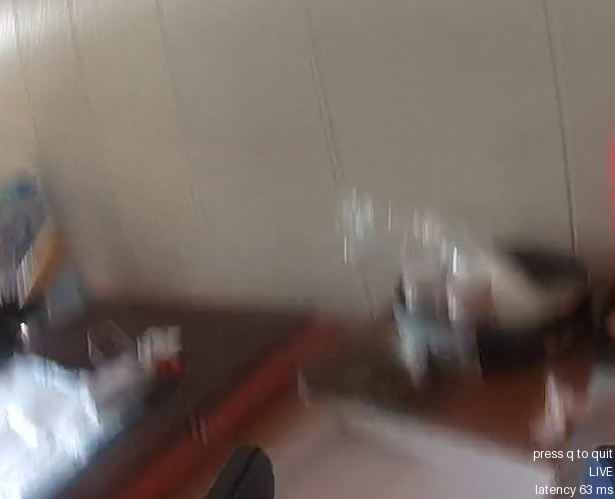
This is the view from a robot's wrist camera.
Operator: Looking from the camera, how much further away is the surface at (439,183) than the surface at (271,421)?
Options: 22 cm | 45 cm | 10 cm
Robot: 22 cm
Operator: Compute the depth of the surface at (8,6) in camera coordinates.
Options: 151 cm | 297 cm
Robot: 151 cm
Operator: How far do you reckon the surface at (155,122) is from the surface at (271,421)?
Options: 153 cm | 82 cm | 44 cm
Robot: 82 cm
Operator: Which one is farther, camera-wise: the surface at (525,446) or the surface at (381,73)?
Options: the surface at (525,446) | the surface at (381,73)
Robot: the surface at (381,73)
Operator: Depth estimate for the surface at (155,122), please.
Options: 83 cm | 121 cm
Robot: 121 cm
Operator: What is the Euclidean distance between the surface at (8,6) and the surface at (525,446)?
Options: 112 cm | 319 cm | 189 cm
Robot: 189 cm
